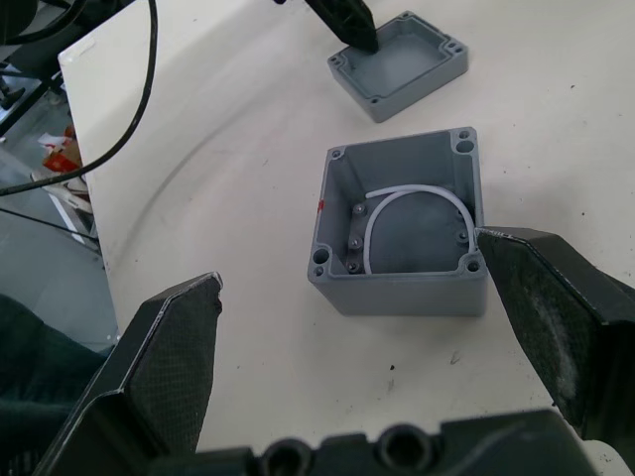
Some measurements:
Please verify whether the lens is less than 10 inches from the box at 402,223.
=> Yes.
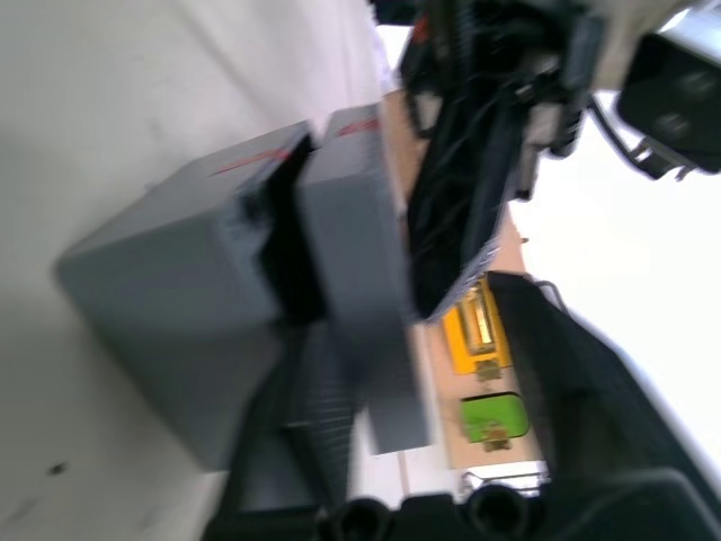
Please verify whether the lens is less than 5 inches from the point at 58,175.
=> Yes.
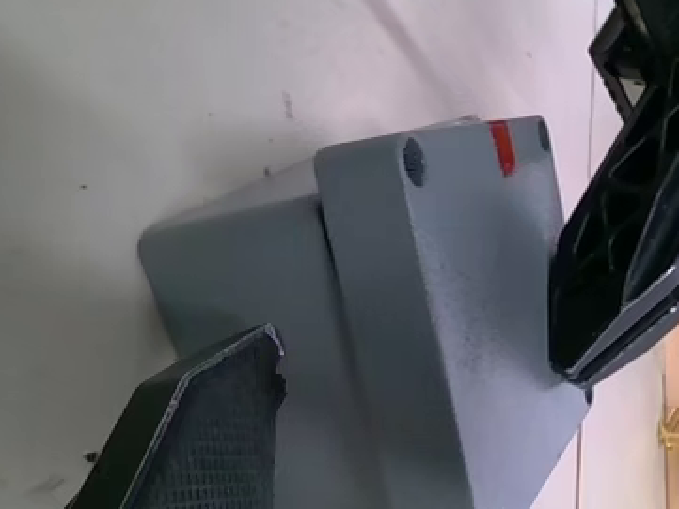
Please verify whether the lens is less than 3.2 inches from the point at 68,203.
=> No.
